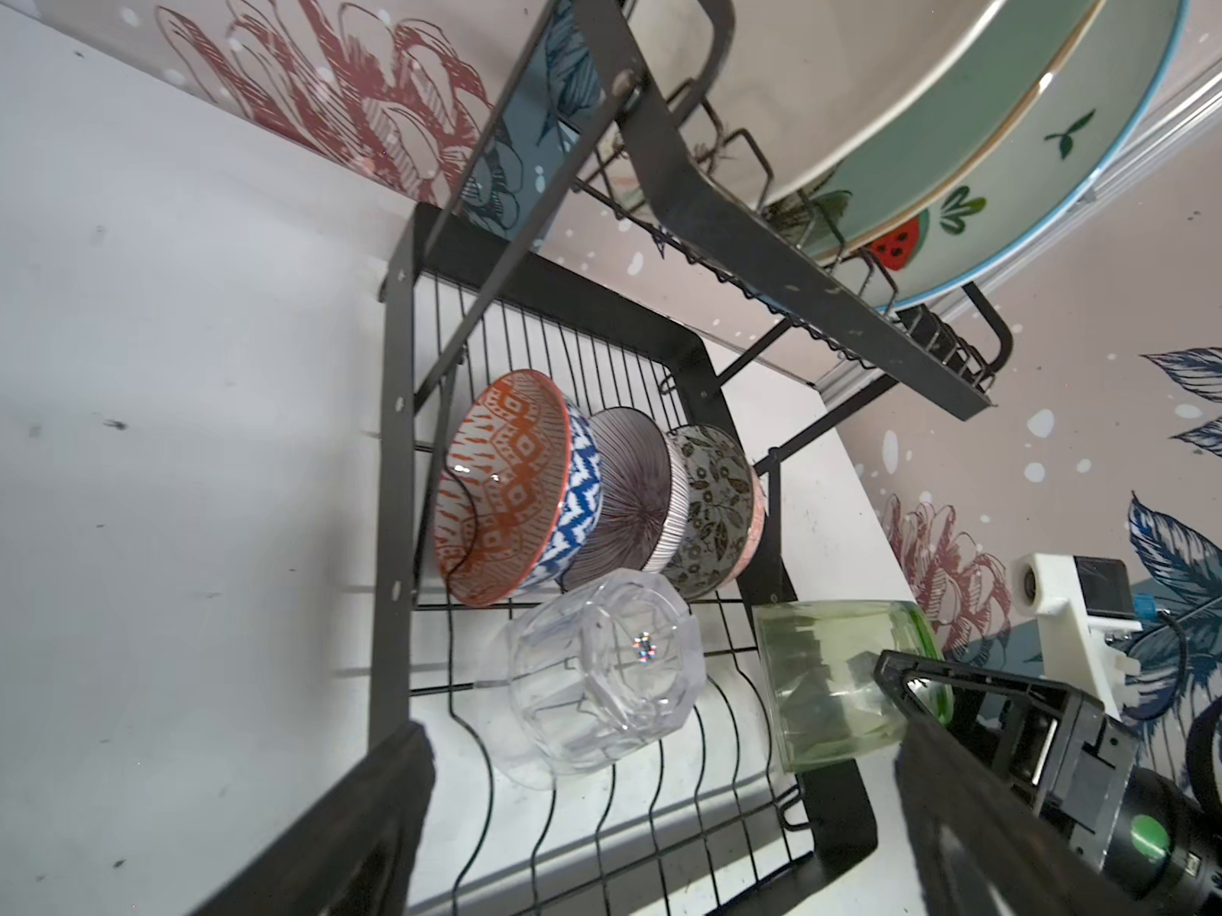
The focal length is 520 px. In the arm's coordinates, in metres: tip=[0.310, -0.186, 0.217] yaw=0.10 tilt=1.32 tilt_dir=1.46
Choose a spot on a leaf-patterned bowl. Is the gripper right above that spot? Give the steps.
Leaf-patterned bowl: pixel (718, 468)
Going straight down, the gripper lands at: (331, 883)
Gap right in the image ~ 0.153 m
Gap up in the image ~ 0.228 m
Image right, in the arm's axes = (cos(yaw), sin(yaw)) = (cos(0.10), sin(0.10)) = (0.995, 0.100)
Image up, in the arm's axes = (-sin(yaw), cos(yaw)) = (-0.100, 0.995)
Move = gap right * image right + gap up * image up = 0.153 * (0.995, 0.100) + 0.228 * (-0.100, 0.995) = (0.129, 0.242) m
Target = tip + move = (0.310, -0.186) + (0.129, 0.242) = (0.439, 0.056) m
Length of the move = sqrt(0.129**2 + 0.242**2) = 0.274 m
Lined up (within 0.02 m)? 0.274 >= 0.02, so no
